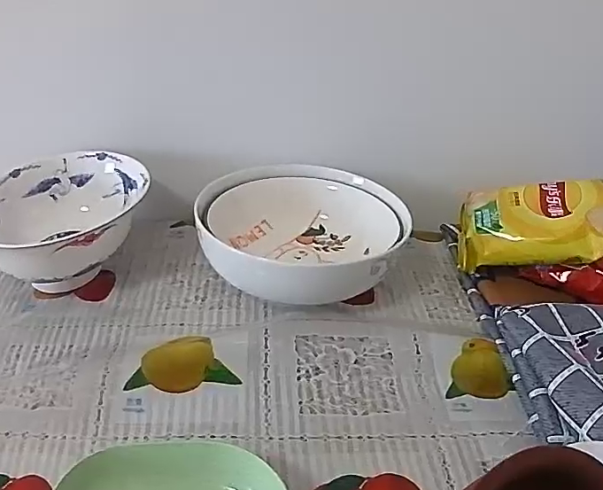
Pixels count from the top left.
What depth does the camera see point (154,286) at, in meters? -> 0.50 m
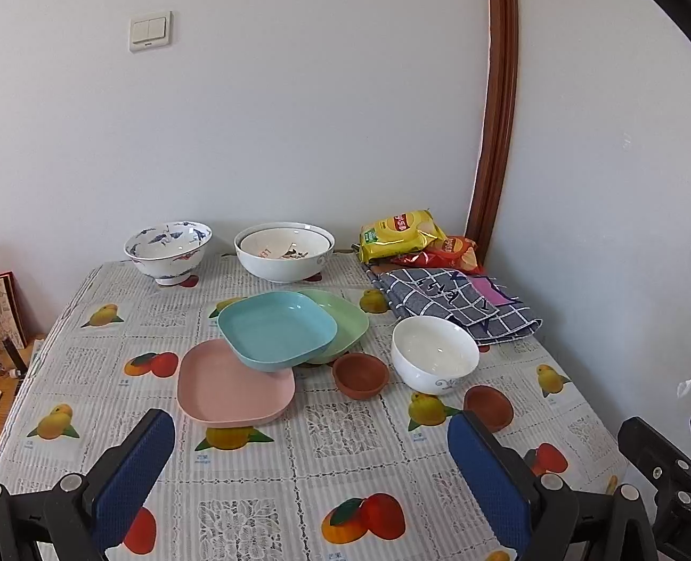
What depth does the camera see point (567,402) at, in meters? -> 0.41 m
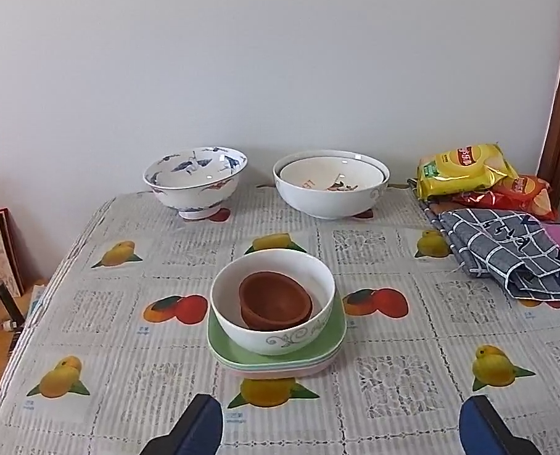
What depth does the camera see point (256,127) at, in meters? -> 0.73 m
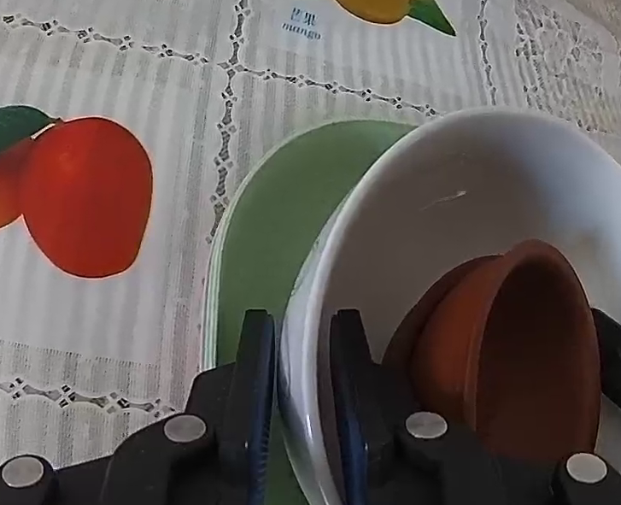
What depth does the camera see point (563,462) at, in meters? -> 0.07 m
